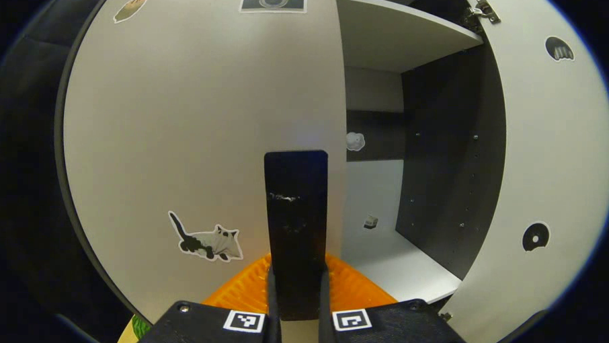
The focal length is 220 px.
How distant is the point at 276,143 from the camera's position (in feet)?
0.426

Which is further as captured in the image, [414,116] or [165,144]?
[414,116]

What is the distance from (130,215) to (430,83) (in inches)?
19.49

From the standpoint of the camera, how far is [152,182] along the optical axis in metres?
0.123

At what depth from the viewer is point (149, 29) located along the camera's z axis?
9.8cm

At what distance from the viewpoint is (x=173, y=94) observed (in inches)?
4.49

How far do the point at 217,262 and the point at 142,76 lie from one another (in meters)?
0.167

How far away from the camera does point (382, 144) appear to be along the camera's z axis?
1.507 ft

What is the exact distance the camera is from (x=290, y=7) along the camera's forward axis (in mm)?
112

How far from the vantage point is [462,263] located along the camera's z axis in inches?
10.47

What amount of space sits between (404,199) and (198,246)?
45.9 centimetres

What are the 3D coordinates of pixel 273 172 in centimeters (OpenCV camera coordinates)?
(-1.4, 0.1, 9.8)

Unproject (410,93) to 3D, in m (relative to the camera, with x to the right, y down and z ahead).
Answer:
(0.238, -0.192, 0.409)

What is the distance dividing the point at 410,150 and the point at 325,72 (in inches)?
15.33

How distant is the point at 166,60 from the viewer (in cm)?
10.8

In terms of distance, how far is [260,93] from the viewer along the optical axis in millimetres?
122

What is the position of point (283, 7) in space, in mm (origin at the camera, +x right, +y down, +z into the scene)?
(-13, -134, 111)

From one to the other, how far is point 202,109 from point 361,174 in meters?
0.403

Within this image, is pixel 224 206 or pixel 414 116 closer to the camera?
pixel 224 206

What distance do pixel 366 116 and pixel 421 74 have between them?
0.162 meters

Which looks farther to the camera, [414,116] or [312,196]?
[414,116]
